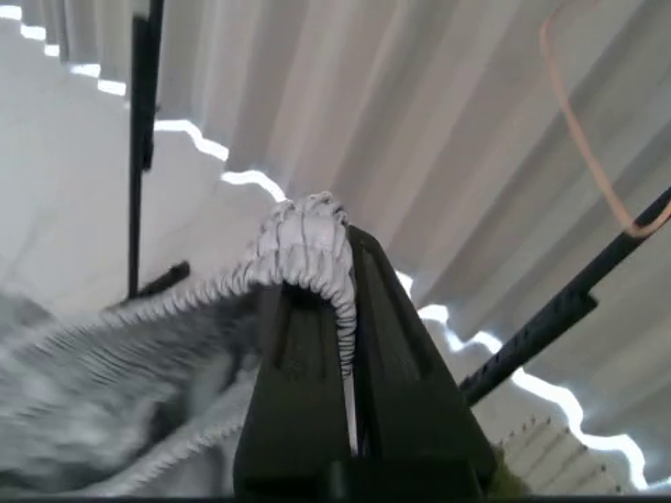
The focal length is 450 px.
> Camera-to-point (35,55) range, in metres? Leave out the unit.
1.78
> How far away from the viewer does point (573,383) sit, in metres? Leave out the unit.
1.40
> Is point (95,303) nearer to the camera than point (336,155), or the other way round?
point (95,303)
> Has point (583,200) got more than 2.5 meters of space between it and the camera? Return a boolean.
False
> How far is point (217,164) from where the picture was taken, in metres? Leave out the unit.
1.68
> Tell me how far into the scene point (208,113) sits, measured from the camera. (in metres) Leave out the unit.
1.66
